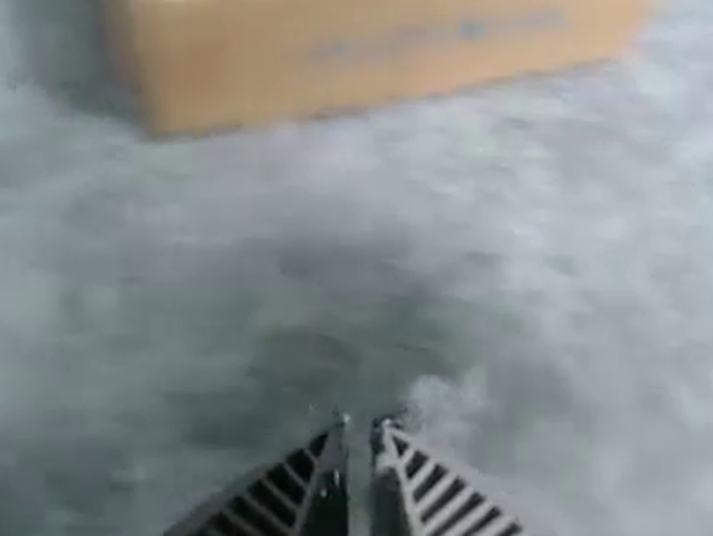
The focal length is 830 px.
- camera-to-pixel <567, 239> distance: 23 cm
- deeper object, the box seen at <382, 30> vs pixel <688, 35>: pixel <688, 35>
- pixel <127, 423> camera range: 20 cm
- distant one of pixel <99, 470>, pixel <653, 340>: pixel <653, 340>
- sensor-to-pixel <541, 217> distance: 24 cm
- estimated depth of pixel <539, 268>: 23 cm
